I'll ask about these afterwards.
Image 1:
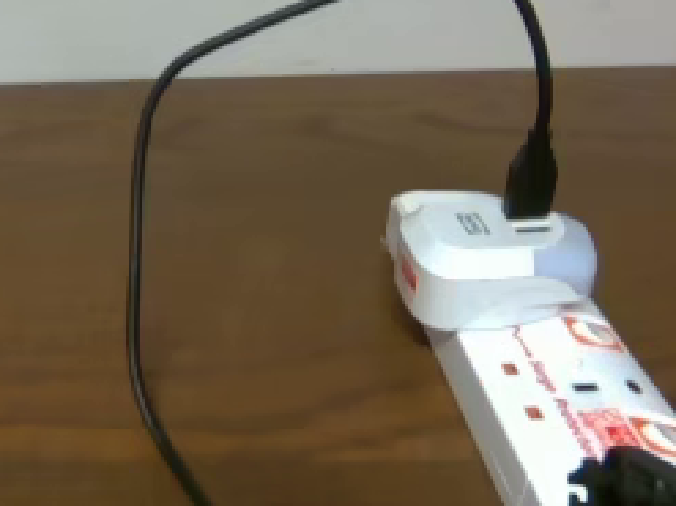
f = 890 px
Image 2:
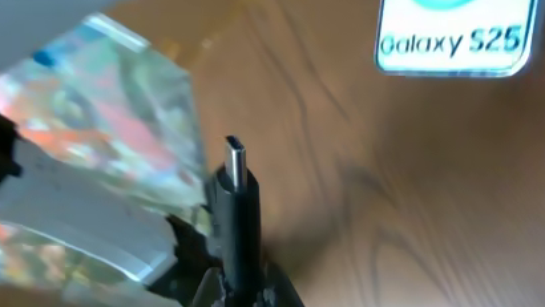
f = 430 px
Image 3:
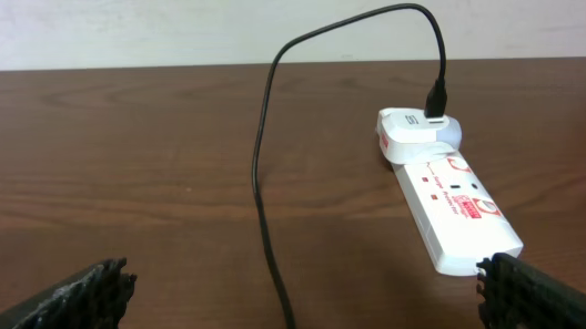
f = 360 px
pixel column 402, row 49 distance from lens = 58cm
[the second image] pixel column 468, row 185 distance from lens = 44cm
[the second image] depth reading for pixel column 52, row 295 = 157cm
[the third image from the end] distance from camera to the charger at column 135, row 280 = 40cm
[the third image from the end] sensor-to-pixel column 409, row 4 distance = 61cm
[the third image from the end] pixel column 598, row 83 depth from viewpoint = 63cm
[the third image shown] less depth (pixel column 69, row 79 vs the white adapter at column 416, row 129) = the white adapter at column 416, row 129
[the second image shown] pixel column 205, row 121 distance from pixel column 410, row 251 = 48cm
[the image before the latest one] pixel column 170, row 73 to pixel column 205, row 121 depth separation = 16cm
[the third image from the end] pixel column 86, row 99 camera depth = 56cm
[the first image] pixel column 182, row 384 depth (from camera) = 35cm
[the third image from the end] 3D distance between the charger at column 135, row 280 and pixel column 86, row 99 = 22cm
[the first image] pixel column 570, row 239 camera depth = 36cm
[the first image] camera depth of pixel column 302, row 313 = 39cm
